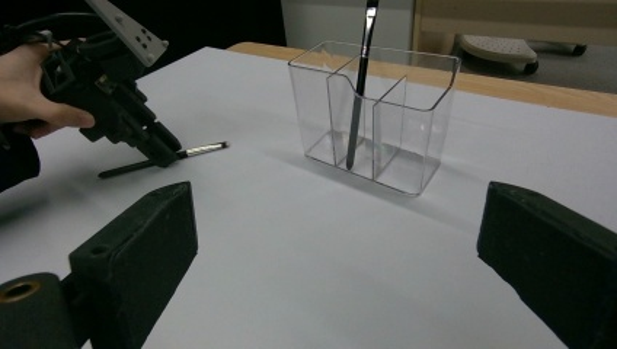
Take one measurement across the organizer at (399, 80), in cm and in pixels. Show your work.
True size ≈ 11.4 cm
Edge pixels: (359, 174), (376, 47)
Size in the image = √((376 − 359)² + (174 − 47)²) = 128 px
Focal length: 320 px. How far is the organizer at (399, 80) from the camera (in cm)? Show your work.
Depth = focal length × true size ÷ size in the image = 320 × 11.4 ÷ 128 = 28.5 cm
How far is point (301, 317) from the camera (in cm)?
20.6
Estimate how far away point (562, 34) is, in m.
1.11
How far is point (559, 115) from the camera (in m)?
0.33
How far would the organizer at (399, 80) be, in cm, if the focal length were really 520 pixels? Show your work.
Depth = focal length × true size ÷ size in the image = 520 × 11.4 ÷ 128 = 46.3 cm
